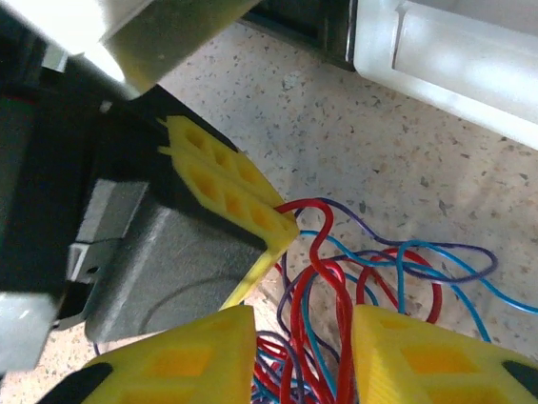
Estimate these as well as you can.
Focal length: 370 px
The white bin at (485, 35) — depth? No need to be exact.

Depth: 10 centimetres.

Quick one: is the white bin leftward of the tool tip?

no

